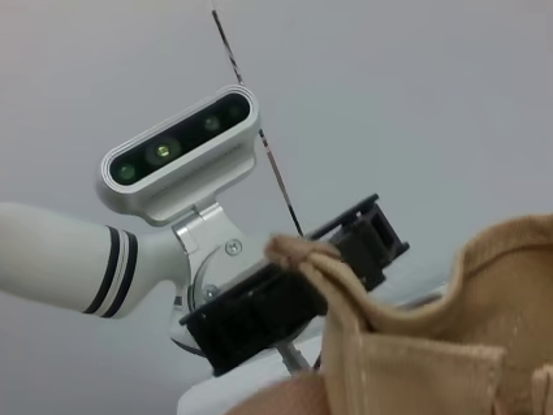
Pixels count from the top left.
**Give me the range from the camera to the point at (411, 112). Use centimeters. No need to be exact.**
85 centimeters

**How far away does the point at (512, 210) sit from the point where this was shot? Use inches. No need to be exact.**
35 inches

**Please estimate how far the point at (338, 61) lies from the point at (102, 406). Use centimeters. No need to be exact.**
45 centimeters

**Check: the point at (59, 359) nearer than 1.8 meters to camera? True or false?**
true

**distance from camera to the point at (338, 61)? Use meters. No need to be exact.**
0.83 meters

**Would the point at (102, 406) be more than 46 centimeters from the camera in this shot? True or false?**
true

